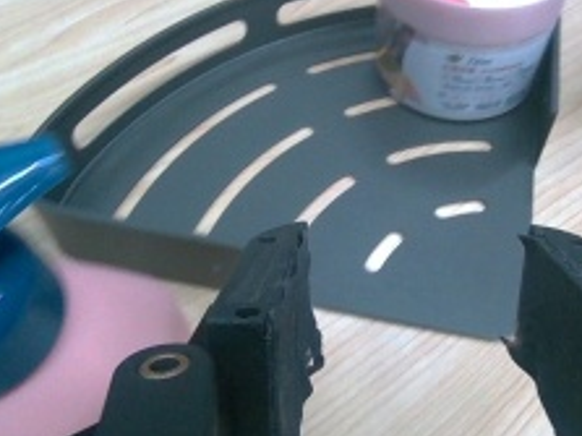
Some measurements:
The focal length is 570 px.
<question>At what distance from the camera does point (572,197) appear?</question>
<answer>271 millimetres.</answer>
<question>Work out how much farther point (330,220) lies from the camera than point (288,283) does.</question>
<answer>185 millimetres.</answer>
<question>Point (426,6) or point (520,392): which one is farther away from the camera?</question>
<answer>Point (426,6).</answer>
